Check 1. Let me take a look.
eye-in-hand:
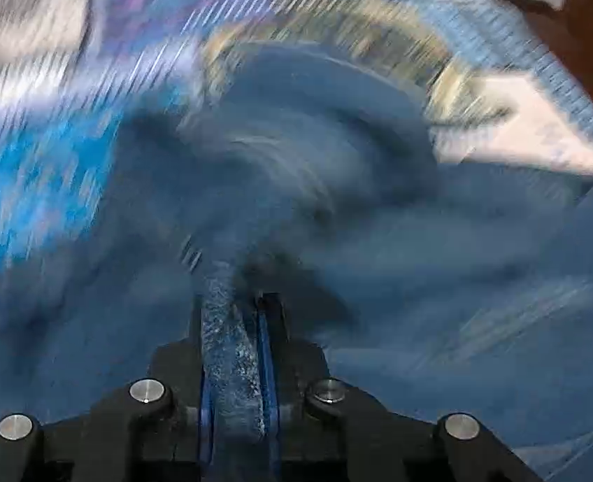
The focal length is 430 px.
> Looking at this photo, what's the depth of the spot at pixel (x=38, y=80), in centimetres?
Depth: 32.6 cm.
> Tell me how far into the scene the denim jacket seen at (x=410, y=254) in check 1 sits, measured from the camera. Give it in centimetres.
Looks like 25.2 cm.
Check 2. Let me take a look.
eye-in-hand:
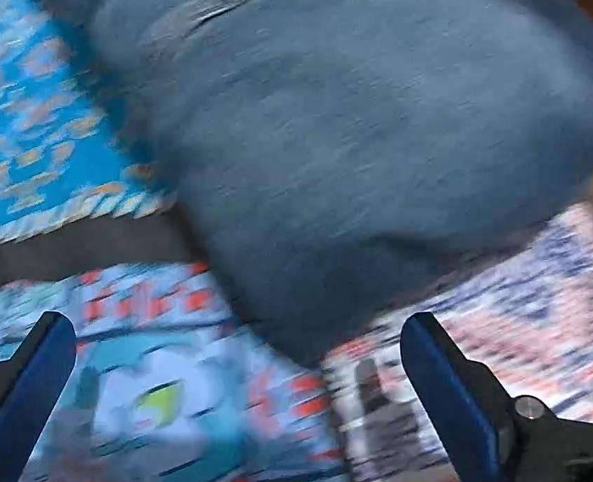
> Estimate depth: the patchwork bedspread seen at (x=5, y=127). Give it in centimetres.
Close to 18.7 cm.
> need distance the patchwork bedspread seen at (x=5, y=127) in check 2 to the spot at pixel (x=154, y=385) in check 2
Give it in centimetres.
Around 16.0 cm, point to point.
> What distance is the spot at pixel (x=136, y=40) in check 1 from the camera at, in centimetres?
I'd say 33.7 cm.
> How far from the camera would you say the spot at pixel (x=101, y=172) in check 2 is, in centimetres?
It's roughly 18.4 cm from the lens.
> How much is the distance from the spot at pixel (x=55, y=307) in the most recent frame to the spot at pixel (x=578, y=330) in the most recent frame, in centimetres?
Straight line: 23.3 cm.
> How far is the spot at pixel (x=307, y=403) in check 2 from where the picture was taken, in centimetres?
It's roughly 14.2 cm from the lens.
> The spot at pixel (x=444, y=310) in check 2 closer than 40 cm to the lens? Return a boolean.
True
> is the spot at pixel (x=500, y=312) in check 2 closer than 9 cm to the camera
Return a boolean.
False
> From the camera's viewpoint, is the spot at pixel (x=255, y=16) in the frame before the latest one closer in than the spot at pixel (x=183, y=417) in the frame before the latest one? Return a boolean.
False
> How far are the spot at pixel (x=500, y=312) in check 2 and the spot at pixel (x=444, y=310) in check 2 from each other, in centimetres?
Just about 2.7 cm.
